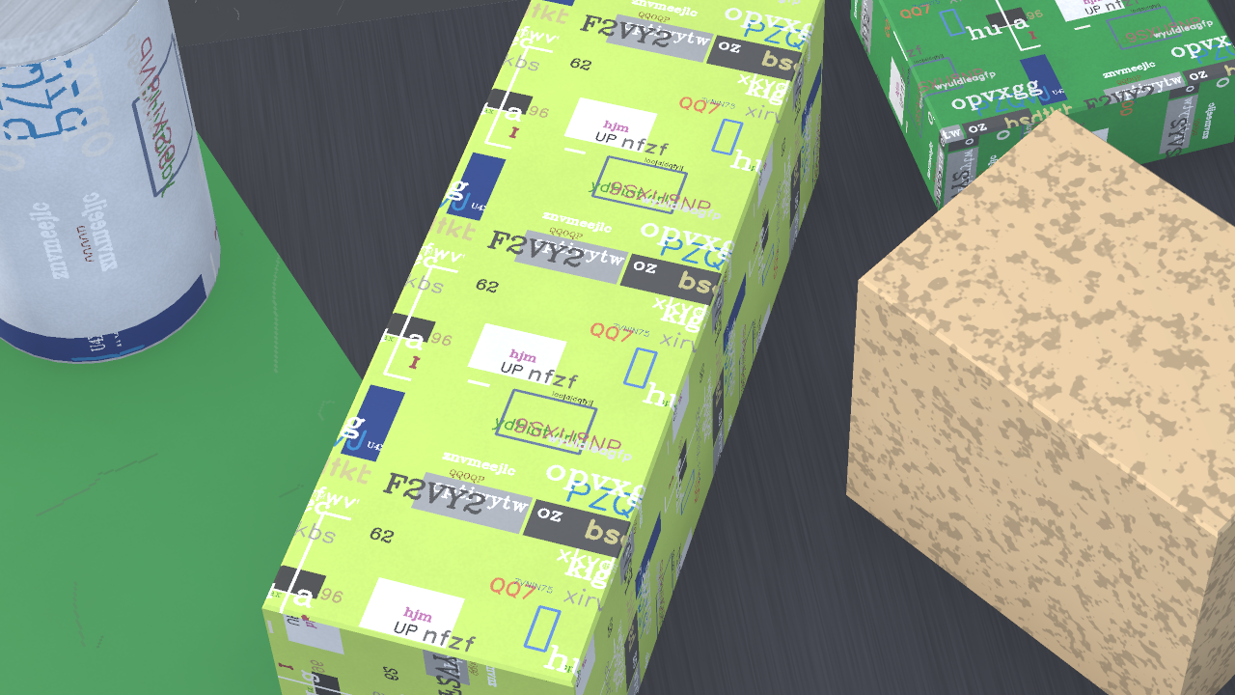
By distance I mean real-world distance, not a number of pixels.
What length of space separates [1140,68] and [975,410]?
0.156m

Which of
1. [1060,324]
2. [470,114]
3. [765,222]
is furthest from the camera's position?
[470,114]

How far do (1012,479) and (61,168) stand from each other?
0.235 m

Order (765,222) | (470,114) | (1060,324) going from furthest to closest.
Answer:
1. (470,114)
2. (765,222)
3. (1060,324)

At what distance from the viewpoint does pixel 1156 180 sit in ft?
2.255

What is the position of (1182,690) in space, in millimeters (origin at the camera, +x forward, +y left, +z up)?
(680, -129, -78)

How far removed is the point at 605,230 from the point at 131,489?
143mm

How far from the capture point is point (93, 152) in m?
0.709

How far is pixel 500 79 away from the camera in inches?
28.92

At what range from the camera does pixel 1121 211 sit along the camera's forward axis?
2.238 ft

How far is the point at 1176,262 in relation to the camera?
0.673 meters

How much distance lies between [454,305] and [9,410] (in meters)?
0.142

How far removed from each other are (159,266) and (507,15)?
0.145 meters

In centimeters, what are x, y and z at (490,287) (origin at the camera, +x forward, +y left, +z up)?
(69.6, 3.0, 1.4)

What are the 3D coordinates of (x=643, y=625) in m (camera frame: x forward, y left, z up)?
(0.696, -0.006, -0.065)

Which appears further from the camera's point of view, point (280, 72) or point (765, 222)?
point (280, 72)

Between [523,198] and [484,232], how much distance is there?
14 millimetres

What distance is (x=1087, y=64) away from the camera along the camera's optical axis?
2.583ft

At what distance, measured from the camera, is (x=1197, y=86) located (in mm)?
784

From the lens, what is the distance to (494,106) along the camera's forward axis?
729 mm

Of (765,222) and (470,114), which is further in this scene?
(470,114)

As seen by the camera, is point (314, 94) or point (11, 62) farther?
point (314, 94)

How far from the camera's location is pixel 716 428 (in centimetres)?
73.5
